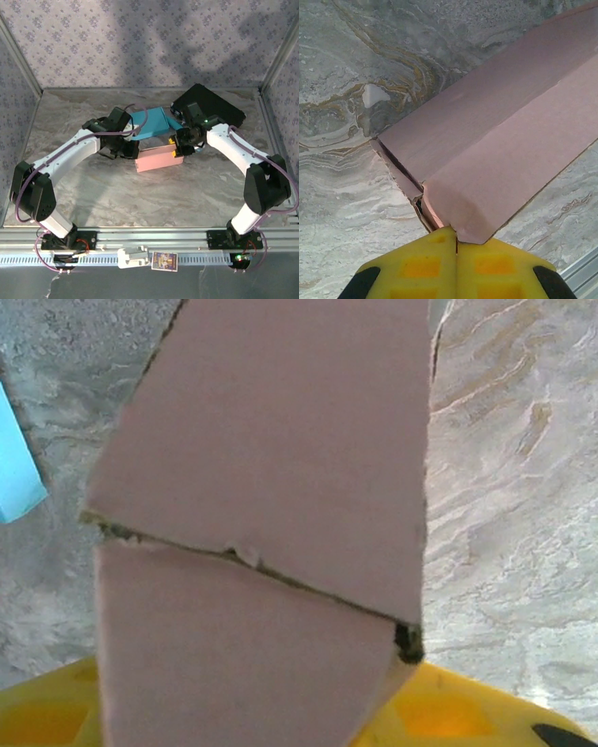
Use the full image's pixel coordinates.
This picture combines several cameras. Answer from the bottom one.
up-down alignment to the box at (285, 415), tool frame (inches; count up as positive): +2.0
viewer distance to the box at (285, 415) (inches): 2.6
